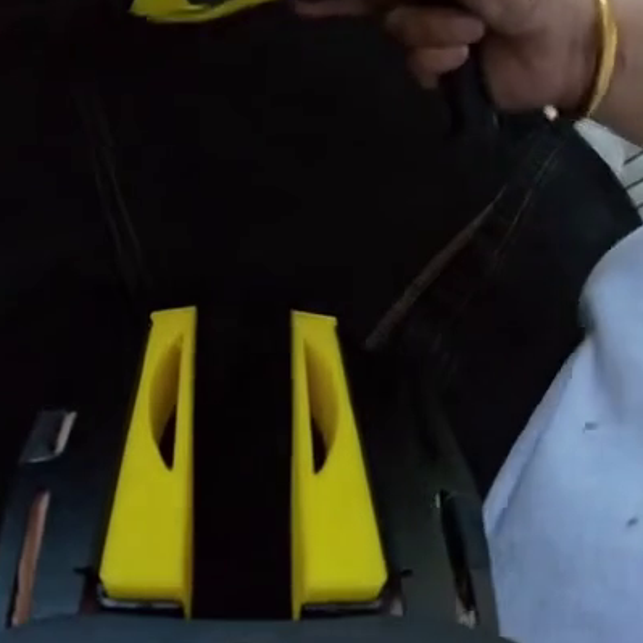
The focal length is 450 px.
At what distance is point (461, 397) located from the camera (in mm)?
273

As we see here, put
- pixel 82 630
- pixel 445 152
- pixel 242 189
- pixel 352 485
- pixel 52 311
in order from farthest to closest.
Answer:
pixel 445 152 > pixel 242 189 > pixel 52 311 > pixel 352 485 > pixel 82 630

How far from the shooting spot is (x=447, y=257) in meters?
0.305

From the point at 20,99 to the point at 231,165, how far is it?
125 mm

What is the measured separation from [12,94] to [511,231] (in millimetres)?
355

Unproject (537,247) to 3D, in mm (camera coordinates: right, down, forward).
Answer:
(178, -59, 350)

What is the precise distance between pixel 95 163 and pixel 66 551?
0.201m

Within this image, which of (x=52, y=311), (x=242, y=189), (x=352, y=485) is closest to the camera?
(x=352, y=485)

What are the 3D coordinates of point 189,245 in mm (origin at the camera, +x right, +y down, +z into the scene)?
(-66, -38, 219)

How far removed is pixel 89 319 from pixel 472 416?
0.736 ft

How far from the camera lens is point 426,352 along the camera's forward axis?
0.271m

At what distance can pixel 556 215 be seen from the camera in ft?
1.231

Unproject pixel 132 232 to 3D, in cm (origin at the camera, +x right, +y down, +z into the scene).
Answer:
(-9.1, -4.3, 20.5)

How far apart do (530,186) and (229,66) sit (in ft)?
0.896

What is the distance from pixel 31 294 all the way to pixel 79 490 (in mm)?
144

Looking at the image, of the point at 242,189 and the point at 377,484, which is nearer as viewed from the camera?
the point at 377,484

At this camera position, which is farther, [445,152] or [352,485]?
[445,152]

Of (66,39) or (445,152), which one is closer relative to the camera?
(66,39)

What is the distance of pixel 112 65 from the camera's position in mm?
219

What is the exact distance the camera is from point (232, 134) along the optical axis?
0.250 m

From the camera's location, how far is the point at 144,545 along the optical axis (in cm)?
6.3

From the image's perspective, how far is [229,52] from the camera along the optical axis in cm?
26.2

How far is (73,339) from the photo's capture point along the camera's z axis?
0.586ft
